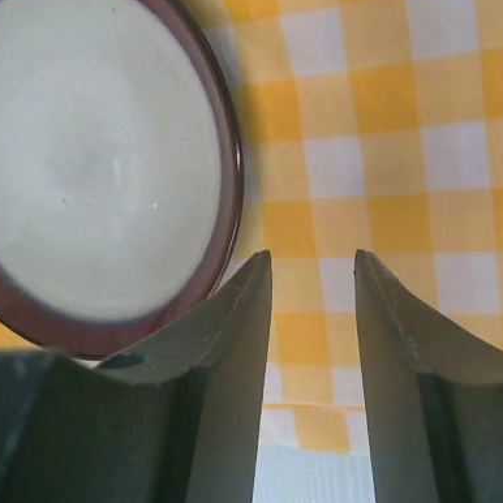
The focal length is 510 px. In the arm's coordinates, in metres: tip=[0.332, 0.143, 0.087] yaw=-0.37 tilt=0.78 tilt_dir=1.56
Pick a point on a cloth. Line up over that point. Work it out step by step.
Cloth: pixel (417, 38)
Going straight down, the gripper lands at: (373, 217)
Error right in the image ≈ 0.018 m
Error up in the image ≈ 0.073 m
Image right, in the arm's axes = (cos(yaw), sin(yaw)) = (cos(-0.37), sin(-0.37)) = (0.932, -0.362)
Image up, in the arm's axes = (-sin(yaw), cos(yaw)) = (0.362, 0.932)
Move = error right × image right + error up × image up = 0.018 × (0.932, -0.362) + 0.073 × (0.362, 0.932) = (0.043, 0.062) m
Goal = tip + move = (0.332, 0.143) + (0.043, 0.062) = (0.375, 0.205) m
Length of the move = √(0.043² + 0.062²) = 0.075 m
Lined up before moving (within 0.02 m)? 0.075 ≥ 0.02, so no
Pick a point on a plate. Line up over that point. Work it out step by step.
Plate: pixel (73, 142)
Going straight down, the gripper lands at: (373, 217)
Error right in the image ≈ -0.156 m
Error up in the image ≈ 0.032 m
Image right, in the arm's axes = (cos(yaw), sin(yaw)) = (cos(-0.37), sin(-0.37)) = (0.932, -0.362)
Image up, in the arm's axes = (-sin(yaw), cos(yaw)) = (0.362, 0.932)
Move = error right × image right + error up × image up = -0.156 × (0.932, -0.362) + 0.032 × (0.362, 0.932) = (-0.134, 0.086) m
Goal = tip + move = (0.332, 0.143) + (-0.134, 0.086) = (0.198, 0.229) m
Length of the move = √((-0.134)² + 0.086²) = 0.159 m
Lined up before moving (within 0.02 m)? 0.159 ≥ 0.02, so no
